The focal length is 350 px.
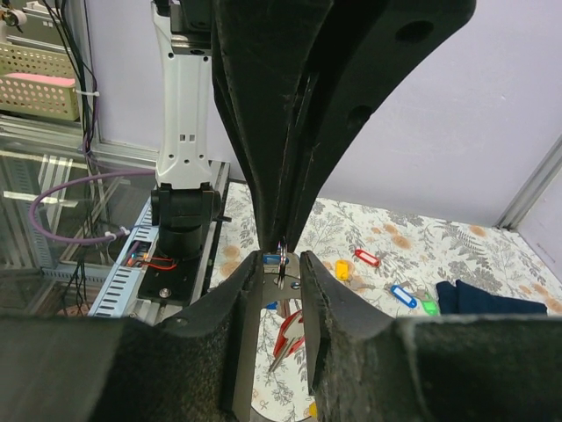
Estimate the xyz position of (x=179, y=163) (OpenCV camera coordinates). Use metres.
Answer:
(-0.123, -0.060, 0.404)

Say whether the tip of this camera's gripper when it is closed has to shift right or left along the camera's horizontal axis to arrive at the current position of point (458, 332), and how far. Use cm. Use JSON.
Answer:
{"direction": "right", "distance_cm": 1.8}

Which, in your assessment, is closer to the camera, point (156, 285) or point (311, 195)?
point (311, 195)

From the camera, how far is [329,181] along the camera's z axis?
817mm

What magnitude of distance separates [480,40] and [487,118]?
0.166 metres

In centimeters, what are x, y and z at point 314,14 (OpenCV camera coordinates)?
(0.6, -4.0, 6.8)

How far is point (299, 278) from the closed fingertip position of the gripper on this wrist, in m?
0.012

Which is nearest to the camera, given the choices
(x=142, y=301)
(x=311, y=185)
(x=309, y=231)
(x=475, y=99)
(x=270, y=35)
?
(x=270, y=35)

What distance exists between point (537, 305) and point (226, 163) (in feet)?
2.134

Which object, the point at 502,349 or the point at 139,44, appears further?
the point at 139,44

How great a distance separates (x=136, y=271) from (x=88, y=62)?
42.3 cm

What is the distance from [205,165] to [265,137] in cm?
32.9

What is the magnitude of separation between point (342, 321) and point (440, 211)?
0.889 m

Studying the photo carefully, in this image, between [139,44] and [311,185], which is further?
[139,44]

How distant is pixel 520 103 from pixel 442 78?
18.5 centimetres

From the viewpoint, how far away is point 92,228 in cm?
54.9

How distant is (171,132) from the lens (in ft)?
1.246

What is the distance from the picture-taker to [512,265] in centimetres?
71.4

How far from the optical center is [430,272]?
0.635 metres

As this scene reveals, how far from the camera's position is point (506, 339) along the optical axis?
3.3 cm

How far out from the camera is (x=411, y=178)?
814mm

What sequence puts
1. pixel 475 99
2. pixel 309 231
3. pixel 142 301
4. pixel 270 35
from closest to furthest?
1. pixel 270 35
2. pixel 142 301
3. pixel 309 231
4. pixel 475 99

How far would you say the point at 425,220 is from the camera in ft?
2.559

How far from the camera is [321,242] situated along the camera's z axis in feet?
2.090

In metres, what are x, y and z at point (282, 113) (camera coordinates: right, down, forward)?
(-0.001, -0.029, 0.097)

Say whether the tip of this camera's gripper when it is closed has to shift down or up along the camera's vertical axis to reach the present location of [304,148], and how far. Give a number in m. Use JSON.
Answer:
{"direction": "up", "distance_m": 0.041}

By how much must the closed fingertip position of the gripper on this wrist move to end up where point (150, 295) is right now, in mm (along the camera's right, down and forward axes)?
(-178, 89, 308)
